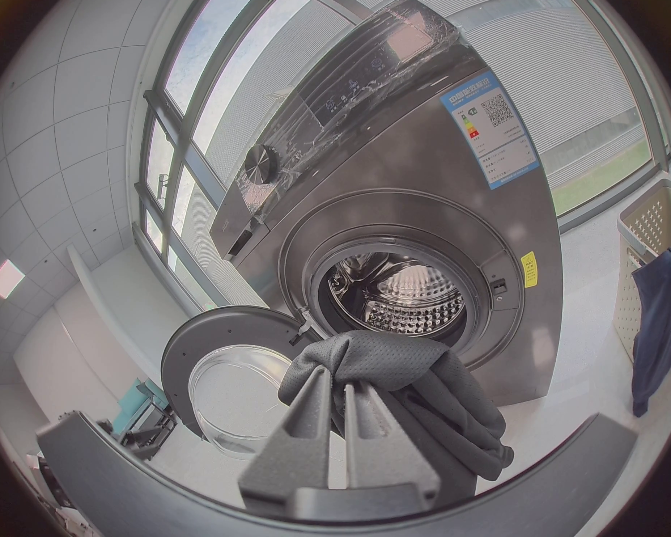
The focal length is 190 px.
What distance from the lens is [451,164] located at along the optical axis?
16.5 cm

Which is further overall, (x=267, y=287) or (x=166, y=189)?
(x=166, y=189)

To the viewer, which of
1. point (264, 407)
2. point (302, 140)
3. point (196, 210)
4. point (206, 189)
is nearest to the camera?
point (302, 140)

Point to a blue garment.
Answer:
(658, 322)

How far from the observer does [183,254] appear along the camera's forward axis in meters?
2.214

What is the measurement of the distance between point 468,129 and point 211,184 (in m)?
1.709

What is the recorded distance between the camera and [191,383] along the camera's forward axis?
13.12 inches

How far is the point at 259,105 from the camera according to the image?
0.872 metres

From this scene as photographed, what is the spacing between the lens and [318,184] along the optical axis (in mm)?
240

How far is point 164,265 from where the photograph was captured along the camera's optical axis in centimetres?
277.1

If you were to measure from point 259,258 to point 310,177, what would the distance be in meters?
0.221

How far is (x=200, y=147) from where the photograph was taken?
1.215 meters

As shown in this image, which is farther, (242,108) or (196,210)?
(196,210)

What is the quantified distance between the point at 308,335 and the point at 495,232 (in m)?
0.414

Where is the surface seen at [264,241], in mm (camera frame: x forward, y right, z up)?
(348, -138, 52)

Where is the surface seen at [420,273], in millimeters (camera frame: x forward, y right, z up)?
(586, 278, -16)

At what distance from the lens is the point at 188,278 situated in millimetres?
2611

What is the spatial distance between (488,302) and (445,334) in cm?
16.0
